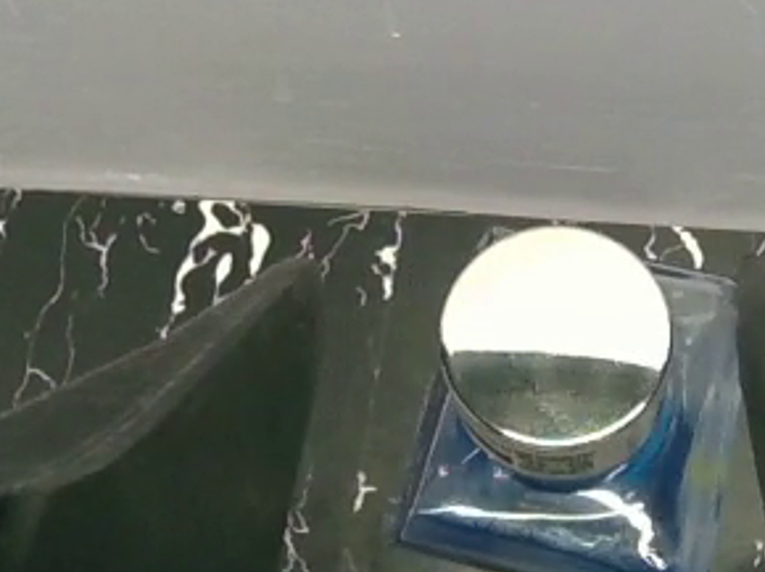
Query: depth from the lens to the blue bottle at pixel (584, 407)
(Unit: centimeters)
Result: 14.1 cm from the camera.
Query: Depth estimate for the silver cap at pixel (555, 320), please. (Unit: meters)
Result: Maybe 0.148 m.
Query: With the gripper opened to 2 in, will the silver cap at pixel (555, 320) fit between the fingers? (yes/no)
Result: Yes
